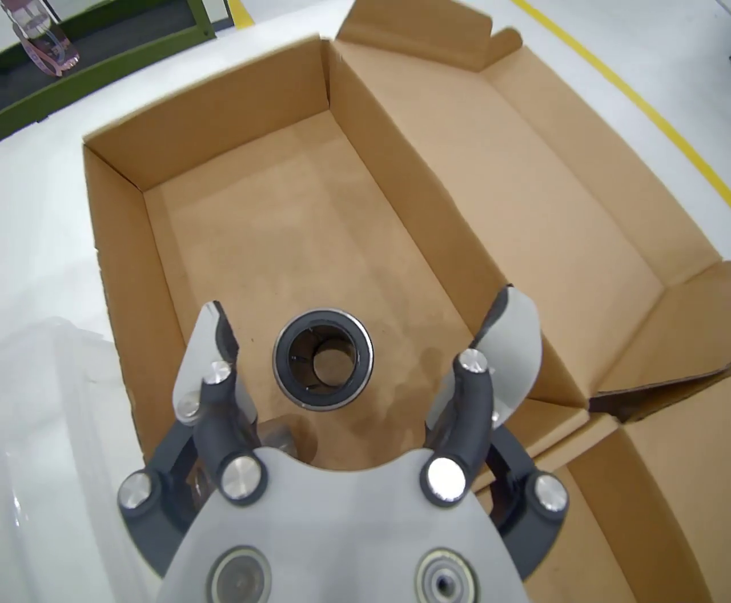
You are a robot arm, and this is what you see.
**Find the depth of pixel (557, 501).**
Depth: 6.2 cm.

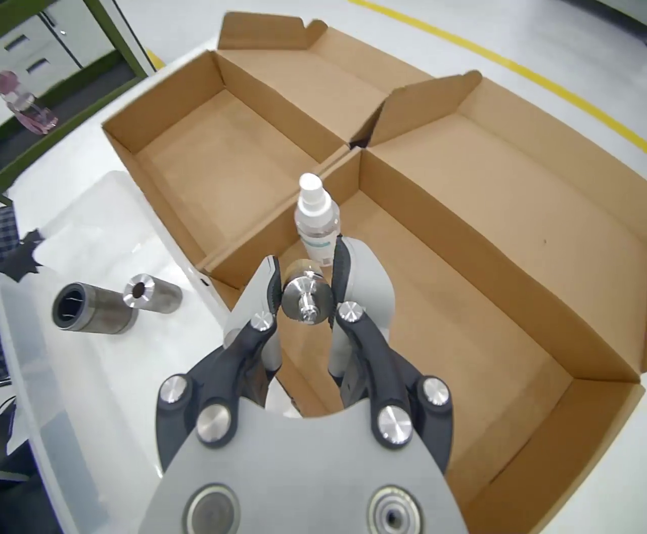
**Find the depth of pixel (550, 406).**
Depth: 20.4 cm.

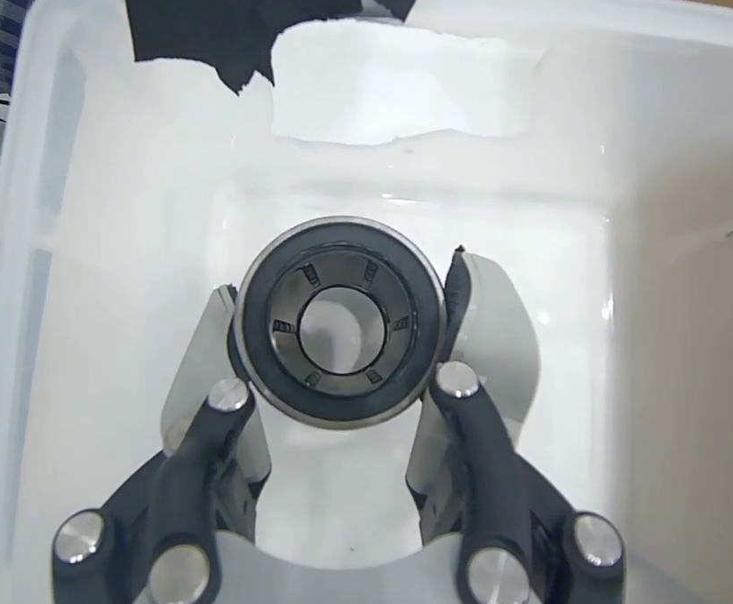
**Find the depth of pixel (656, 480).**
Depth: 15.2 cm.

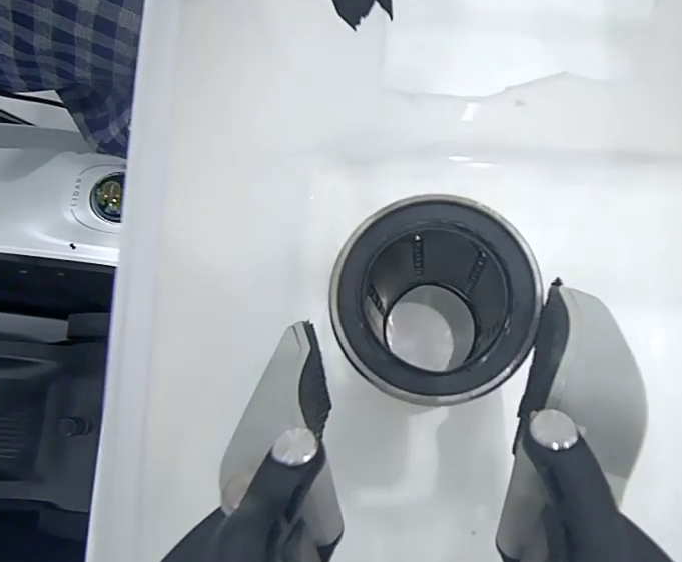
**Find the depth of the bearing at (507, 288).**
Depth: 10.9 cm.

